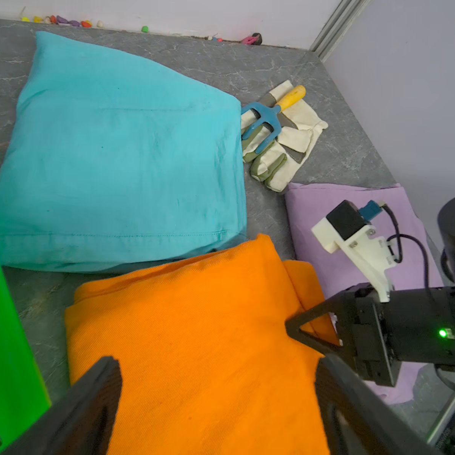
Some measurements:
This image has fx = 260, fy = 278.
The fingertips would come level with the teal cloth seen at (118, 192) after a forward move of 20.6 cm.
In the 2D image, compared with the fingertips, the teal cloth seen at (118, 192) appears higher.
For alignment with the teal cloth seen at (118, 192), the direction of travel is left.
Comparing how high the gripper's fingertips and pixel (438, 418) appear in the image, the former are higher.
